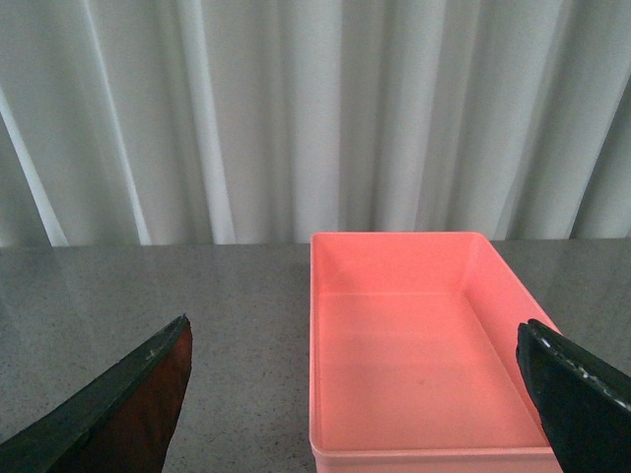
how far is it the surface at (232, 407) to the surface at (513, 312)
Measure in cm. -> 33.5 cm
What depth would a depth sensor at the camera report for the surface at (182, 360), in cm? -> 9.5 cm
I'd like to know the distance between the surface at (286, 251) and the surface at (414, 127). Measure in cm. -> 30.1 cm
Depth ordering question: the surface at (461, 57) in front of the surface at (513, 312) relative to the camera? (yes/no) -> no
